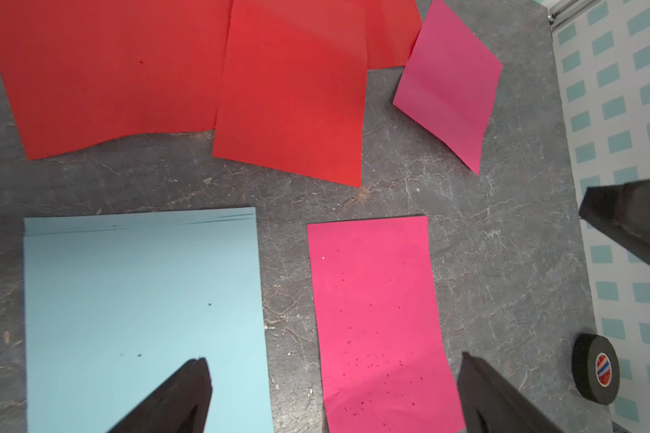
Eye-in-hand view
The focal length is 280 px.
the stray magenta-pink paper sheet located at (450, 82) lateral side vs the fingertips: right
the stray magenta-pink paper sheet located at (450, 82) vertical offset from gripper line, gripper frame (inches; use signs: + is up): +2.9
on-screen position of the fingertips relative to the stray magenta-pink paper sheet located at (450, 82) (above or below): below
